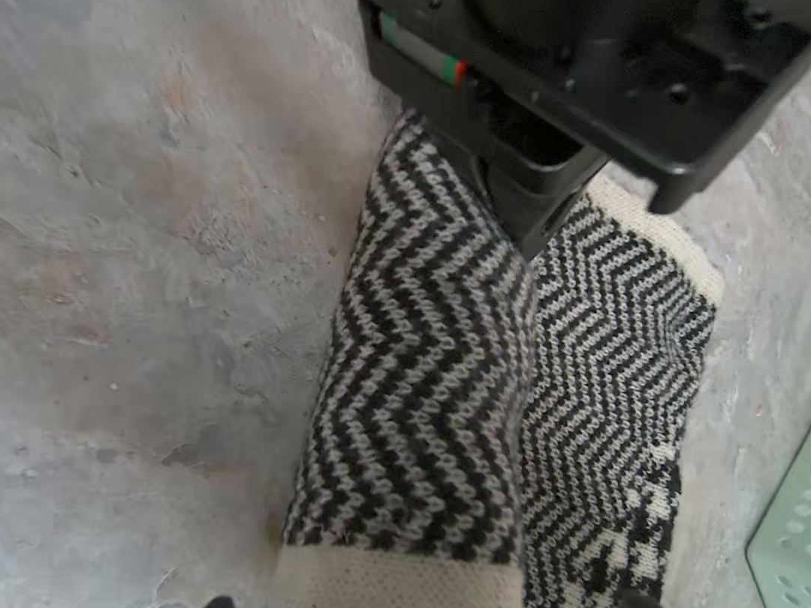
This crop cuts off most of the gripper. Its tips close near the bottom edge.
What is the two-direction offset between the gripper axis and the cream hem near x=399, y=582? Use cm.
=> left by 1.0 and down by 2.1
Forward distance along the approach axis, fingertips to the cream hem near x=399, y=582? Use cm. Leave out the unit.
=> 1.9
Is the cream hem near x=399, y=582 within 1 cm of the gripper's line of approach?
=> no
